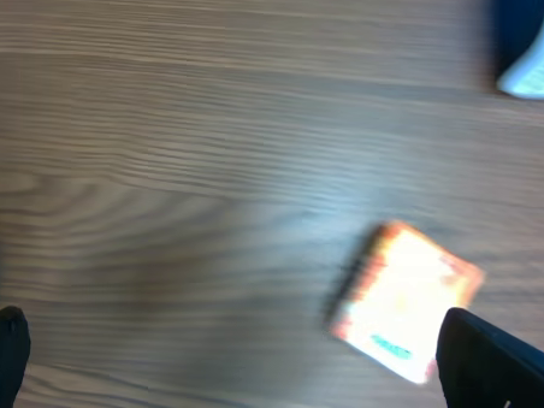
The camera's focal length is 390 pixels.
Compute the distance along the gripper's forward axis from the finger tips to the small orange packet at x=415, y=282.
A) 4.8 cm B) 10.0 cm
B
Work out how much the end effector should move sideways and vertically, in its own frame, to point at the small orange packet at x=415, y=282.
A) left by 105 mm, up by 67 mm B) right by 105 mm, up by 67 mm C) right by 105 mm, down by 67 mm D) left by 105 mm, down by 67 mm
C
